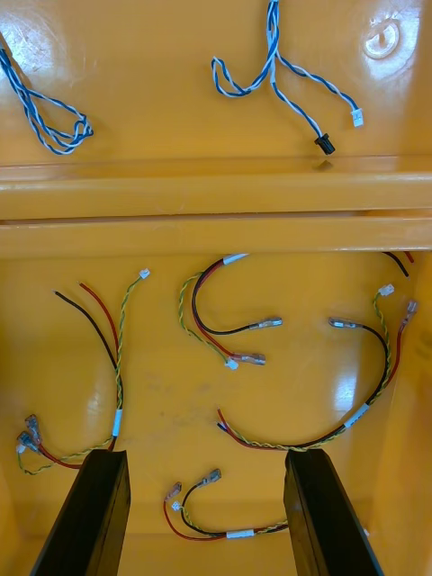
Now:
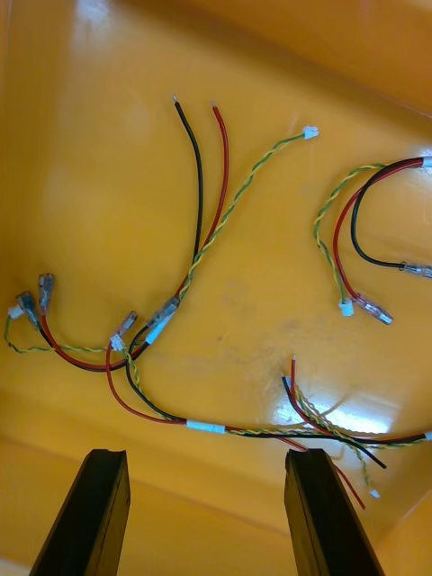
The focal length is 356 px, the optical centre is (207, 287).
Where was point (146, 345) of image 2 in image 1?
[114, 437]
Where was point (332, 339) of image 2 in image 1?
[236, 386]
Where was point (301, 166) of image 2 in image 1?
[151, 293]
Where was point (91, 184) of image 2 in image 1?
[31, 353]
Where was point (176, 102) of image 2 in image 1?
[56, 291]
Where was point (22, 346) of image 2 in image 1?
[34, 469]
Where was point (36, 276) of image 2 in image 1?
[23, 421]
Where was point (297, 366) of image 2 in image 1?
[223, 412]
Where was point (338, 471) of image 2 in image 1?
hidden
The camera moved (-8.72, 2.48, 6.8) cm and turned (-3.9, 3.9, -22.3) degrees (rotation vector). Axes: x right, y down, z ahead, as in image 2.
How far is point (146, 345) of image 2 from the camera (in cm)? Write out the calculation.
Match in image 1: (114, 437)
Lens distortion: small
Corrected for the turn = (114, 437) rotated by (3.9, -3.9, 22.3) degrees = (45, 362)
Disparity in x = 45 - 146 = -101 px
Pixels from centre = 45 - 207 = -162 px
Depth = (focal length · move right - pixels from centre · move ahead) / disparity = (356 · (-8.72) - (-162) · 6.8) / (-101) = (-3104.32 - (-1101.6)) / (-101) = -2002.72 / (-101) = 19.8 cm
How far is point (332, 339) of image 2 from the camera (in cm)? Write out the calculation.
Match in image 1: (236, 386)
Lens distortion: small
Corrected for the turn = (236, 386) rotated by (3.9, -3.9, 22.3) degrees = (178, 360)
Disparity in x = 178 - 332 = -154 px
Pixels from centre = 178 - 207 = -29 px
Depth = (focal length · move right - pixels from centre · move ahead) / disparity = (356 · (-8.72) - (-29) · 6.8) / (-154) = (-3104.32 - (-197.2)) / (-154) = -2907.12 / (-154) = 18.9 cm
